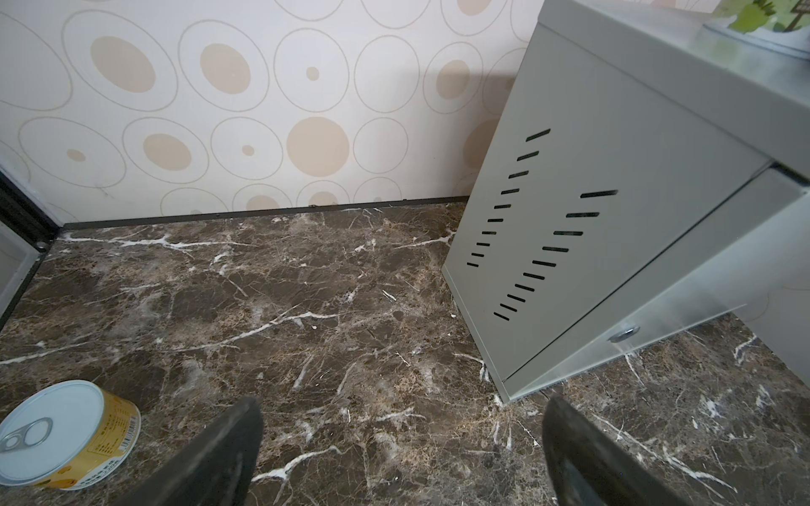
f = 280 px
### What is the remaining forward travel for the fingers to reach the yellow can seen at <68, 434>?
Moving straight along its axis, the tool tip reaches the level of the yellow can seen at <68, 434> after 9.5 cm.

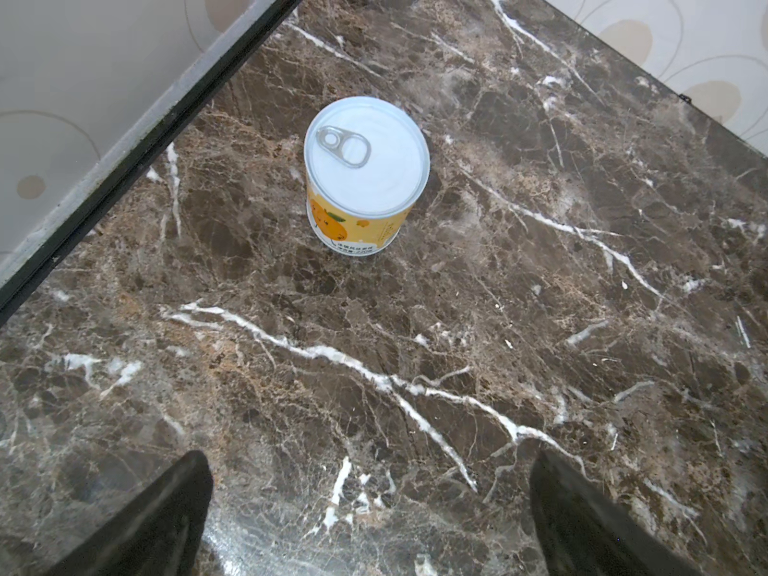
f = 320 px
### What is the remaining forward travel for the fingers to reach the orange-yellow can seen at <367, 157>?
Moving straight along its axis, the tool tip reaches the level of the orange-yellow can seen at <367, 157> after 14.2 cm.

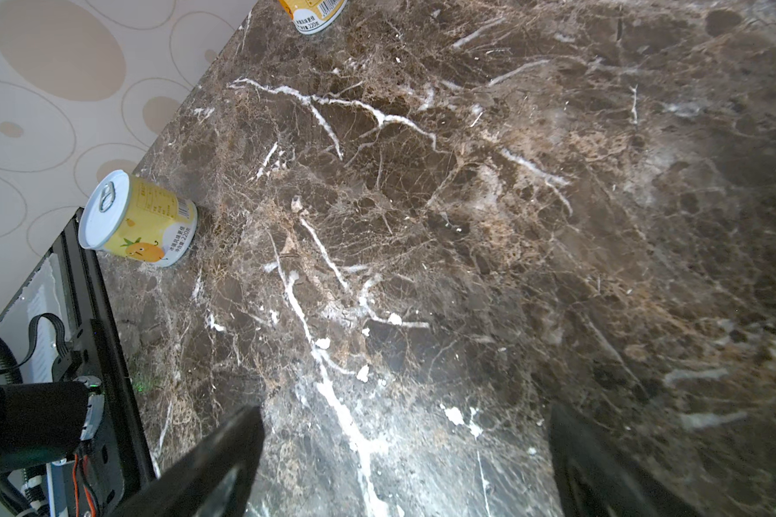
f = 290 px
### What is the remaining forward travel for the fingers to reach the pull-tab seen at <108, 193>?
Moving straight along its axis, the tool tip reaches the level of the pull-tab seen at <108, 193> after 21.7 cm.

